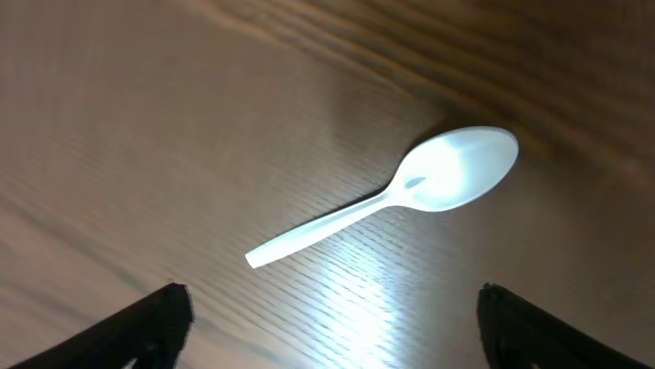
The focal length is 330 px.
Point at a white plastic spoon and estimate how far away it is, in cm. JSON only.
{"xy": [457, 164], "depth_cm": 17.1}
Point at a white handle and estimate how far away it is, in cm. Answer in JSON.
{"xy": [303, 236], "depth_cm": 20.7}
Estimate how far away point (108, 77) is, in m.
0.223
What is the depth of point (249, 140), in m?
0.207
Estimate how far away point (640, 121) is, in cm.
15.9
